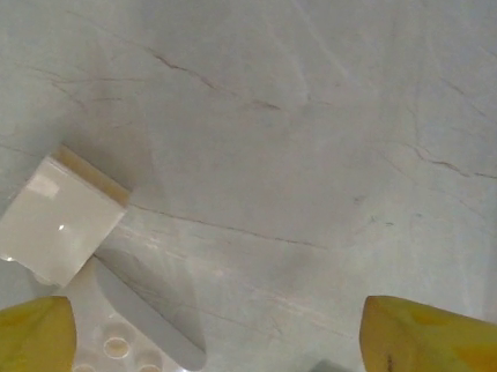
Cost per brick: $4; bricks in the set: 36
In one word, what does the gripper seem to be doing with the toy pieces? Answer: Grasping
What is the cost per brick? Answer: $4 per brick
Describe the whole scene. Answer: Glossy cream toy building pieces lie at the lower left on a grey, marble-like surface with thin brown veins. Two yellow gripper fingertips reach in from the bottom left and bottom right. Most of the surface between and above them is bare.
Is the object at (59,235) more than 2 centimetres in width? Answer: yes
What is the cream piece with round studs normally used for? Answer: It is normally used for joining with other toy bricks to build things.
